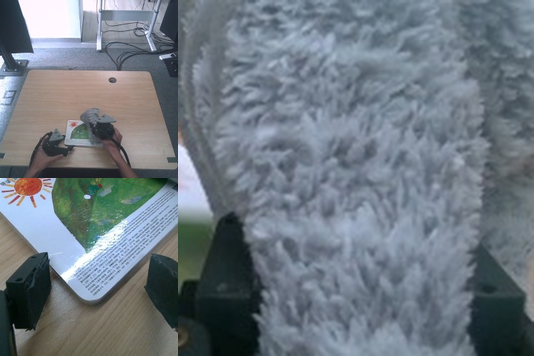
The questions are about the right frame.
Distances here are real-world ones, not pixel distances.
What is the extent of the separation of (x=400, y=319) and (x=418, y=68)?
0.116 feet

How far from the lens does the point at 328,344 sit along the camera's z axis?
0.225ft

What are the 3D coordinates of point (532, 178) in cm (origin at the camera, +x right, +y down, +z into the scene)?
(3.2, 0.0, 10.5)

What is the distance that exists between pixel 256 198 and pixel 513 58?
45 millimetres

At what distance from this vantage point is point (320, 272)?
0.071 m

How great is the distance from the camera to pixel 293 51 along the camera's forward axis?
0.079 m

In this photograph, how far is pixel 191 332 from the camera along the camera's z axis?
0.223 ft

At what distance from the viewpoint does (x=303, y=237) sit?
7.3cm

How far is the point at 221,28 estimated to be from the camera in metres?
0.082

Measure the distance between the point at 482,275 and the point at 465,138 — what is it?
20 mm

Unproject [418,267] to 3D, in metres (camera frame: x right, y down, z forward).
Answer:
(0.008, 0.012, 0.073)

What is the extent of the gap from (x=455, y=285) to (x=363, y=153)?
0.072ft

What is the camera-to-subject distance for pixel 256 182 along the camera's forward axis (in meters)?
0.075

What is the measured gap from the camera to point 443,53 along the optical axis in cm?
8.2

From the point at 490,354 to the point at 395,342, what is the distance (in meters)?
0.015

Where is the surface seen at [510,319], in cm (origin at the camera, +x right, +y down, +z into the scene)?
(2.1, 2.0, 7.6)

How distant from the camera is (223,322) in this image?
0.071 metres
